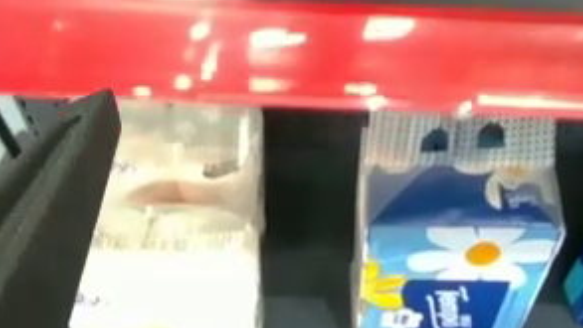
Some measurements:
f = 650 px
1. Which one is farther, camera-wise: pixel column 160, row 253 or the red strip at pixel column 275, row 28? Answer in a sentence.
Pixel column 160, row 253 sits farther back.
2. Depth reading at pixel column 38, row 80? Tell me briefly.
Depth: 24.3 centimeters.
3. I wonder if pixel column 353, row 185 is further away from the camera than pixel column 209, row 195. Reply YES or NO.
YES
